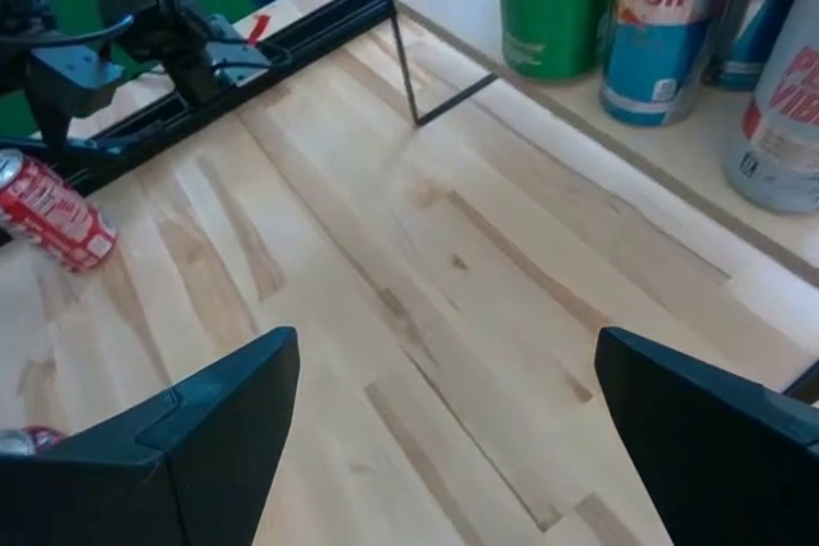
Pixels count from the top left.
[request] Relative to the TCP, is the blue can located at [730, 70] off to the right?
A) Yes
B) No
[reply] A
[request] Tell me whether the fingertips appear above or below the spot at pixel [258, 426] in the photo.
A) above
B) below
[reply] A
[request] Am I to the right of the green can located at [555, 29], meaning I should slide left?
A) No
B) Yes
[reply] A
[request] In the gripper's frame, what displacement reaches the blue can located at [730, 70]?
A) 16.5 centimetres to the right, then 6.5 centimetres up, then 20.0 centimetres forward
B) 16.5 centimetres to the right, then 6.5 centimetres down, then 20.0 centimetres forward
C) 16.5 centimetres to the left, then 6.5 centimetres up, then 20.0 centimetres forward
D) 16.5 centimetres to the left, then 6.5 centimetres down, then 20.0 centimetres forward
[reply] A
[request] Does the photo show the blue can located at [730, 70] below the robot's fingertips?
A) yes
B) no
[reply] B
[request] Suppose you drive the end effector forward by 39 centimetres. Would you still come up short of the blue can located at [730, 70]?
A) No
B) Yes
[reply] A
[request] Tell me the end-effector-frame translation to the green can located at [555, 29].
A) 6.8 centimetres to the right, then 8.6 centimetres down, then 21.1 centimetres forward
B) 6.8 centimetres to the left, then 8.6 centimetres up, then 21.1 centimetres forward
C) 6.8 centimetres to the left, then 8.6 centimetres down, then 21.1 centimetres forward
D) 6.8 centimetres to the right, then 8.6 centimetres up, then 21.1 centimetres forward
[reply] D
